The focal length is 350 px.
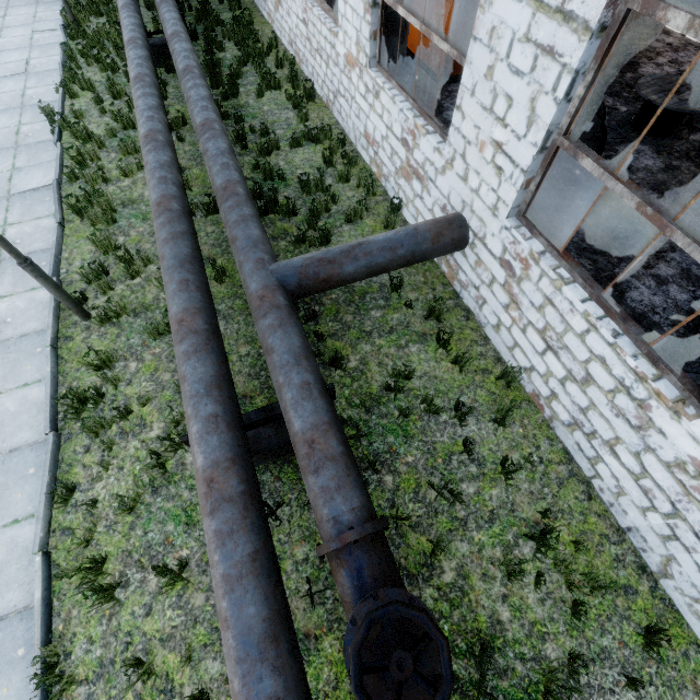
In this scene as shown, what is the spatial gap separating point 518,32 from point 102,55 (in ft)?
41.0

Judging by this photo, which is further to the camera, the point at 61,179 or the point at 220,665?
the point at 61,179

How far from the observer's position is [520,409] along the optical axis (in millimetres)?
5102

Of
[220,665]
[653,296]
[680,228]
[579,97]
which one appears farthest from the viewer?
[653,296]

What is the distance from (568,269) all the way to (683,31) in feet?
6.73

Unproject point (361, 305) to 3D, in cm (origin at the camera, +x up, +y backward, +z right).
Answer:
(76, -604, 20)

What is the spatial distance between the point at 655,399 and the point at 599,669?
2.90 m

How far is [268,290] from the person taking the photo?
4.55 meters

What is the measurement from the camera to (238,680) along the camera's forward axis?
269 cm

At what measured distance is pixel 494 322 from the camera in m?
5.43

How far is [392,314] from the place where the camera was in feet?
19.5

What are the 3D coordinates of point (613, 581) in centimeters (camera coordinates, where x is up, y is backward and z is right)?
(-248, -376, 282)

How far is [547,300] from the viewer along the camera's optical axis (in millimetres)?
4281

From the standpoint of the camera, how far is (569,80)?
3.19 metres

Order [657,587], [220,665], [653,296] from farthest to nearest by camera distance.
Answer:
[653,296], [657,587], [220,665]

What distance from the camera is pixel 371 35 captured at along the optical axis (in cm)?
620

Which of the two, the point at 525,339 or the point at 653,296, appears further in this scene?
the point at 653,296

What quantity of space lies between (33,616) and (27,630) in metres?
0.12

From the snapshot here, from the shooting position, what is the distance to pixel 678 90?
7.49 metres

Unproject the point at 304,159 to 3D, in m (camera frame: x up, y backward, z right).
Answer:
(4.46, -8.18, -1.06)

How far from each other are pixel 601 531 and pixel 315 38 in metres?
11.5

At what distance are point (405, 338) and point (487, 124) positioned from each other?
10.00 feet
